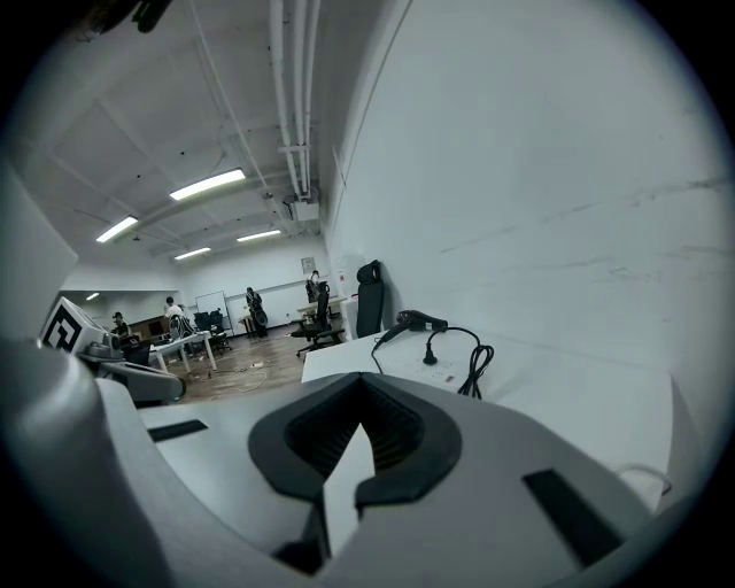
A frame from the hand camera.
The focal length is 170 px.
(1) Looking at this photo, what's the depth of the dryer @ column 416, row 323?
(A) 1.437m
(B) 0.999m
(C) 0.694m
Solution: C
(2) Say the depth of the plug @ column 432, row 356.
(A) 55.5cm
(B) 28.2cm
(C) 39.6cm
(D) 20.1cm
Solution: C
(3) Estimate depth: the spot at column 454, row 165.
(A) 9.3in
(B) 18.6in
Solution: B
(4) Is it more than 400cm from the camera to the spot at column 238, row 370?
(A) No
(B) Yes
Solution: A
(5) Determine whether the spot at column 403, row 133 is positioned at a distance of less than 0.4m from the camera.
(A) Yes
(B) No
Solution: B
